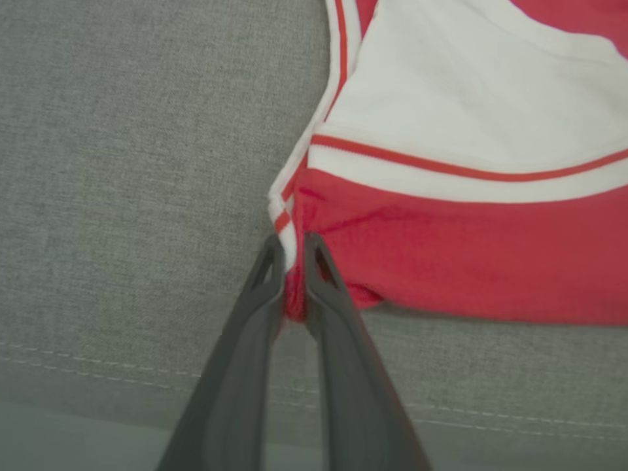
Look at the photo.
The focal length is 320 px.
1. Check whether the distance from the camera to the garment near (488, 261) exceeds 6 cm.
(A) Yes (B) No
A
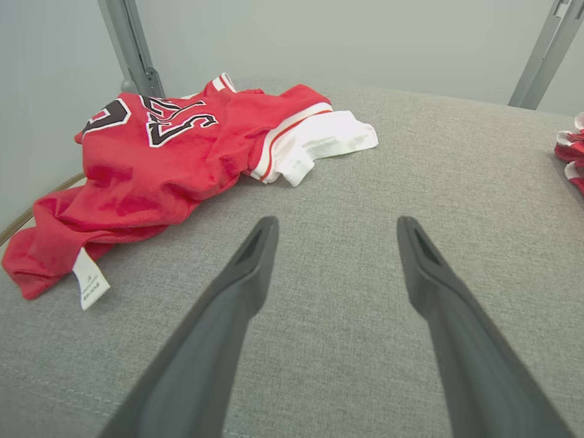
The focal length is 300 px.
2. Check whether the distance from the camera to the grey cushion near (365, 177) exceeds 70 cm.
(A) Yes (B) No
B
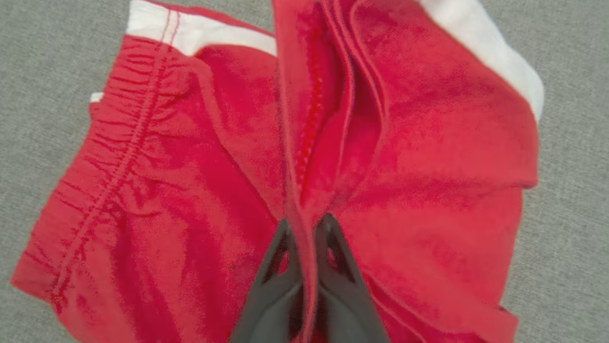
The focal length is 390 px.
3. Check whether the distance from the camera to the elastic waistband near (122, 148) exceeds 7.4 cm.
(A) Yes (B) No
A
